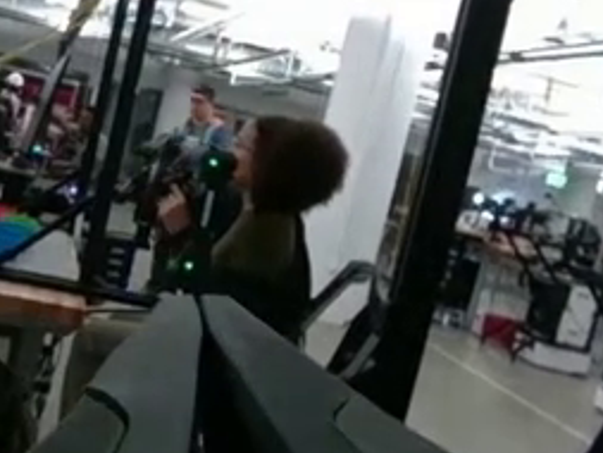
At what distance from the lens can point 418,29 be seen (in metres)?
4.96

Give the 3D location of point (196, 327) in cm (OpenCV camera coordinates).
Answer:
(-1.3, 1.2, 9.1)

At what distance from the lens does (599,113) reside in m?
5.33

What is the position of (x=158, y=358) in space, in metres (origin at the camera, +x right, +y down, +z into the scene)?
(-0.015, 0.014, 0.081)

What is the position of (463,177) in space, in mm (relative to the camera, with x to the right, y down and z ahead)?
(142, -46, 753)

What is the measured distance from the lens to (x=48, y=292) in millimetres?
1675

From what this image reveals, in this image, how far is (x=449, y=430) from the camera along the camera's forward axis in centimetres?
419.6

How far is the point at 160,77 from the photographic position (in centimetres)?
518.3

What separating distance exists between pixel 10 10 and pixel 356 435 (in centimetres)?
533.2

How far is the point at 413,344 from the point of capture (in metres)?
0.76

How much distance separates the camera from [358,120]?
5.04 meters

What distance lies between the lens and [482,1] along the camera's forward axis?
73.8 centimetres

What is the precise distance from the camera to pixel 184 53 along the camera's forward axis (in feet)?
16.97
